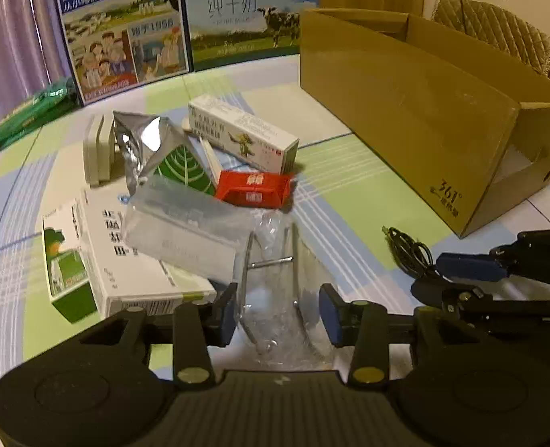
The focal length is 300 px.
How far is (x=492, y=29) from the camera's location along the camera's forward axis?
0.520 metres

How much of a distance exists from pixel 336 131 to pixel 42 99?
0.505m

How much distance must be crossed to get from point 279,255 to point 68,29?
513mm

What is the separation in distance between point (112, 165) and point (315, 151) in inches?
9.04

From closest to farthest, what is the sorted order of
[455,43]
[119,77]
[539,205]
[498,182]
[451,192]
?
[498,182]
[451,192]
[539,205]
[455,43]
[119,77]

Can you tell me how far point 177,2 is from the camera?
0.391 m

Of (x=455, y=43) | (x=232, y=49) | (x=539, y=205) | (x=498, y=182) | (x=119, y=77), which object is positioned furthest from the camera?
(x=232, y=49)

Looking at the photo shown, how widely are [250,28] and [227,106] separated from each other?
312mm

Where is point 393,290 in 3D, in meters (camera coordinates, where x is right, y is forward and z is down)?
(0.084, 0.197, 0.048)

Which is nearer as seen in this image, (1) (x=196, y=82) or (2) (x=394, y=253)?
(2) (x=394, y=253)

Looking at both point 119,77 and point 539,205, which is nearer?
point 539,205

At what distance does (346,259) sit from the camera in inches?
8.60

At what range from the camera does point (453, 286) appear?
15.8 cm

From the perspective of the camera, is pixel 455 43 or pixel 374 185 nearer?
pixel 374 185

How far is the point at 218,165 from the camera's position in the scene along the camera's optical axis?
297 mm

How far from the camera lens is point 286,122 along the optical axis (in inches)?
14.04

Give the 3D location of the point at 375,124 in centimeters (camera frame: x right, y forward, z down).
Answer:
(10.5, 29.1, -10.4)

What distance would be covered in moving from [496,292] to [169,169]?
28.8 centimetres

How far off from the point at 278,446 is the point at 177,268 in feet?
0.491

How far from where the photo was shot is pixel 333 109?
1.196ft

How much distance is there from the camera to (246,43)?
49.9cm

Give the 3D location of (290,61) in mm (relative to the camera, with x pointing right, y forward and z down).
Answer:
(28, 525, -317)

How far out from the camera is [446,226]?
9.30 inches
